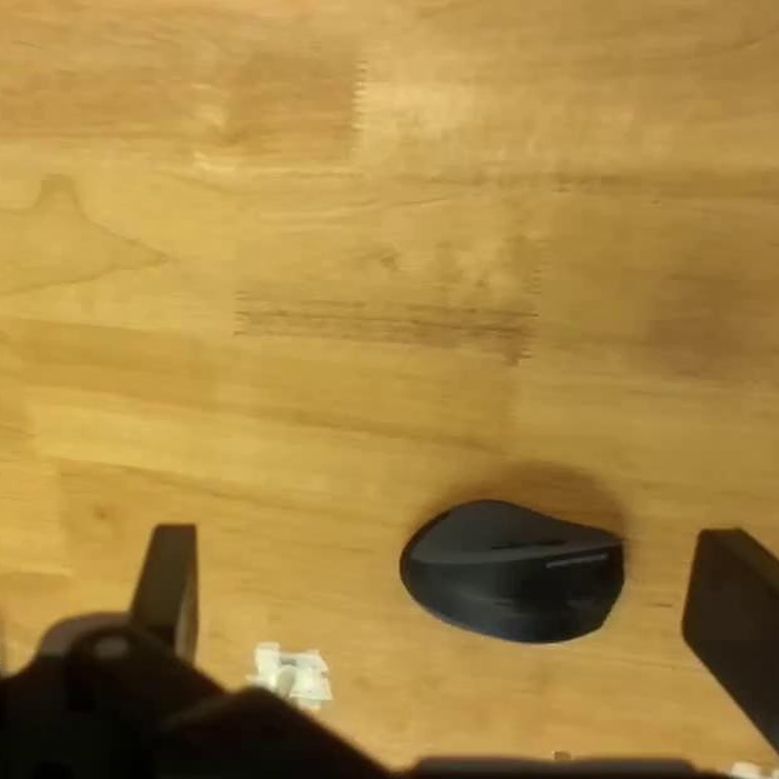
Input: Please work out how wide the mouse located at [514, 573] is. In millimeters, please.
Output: Around 64 mm across.
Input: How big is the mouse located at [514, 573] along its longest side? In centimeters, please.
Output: Roughly 10.2 cm.
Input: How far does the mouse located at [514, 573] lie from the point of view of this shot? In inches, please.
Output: 16.6 in, roughly.
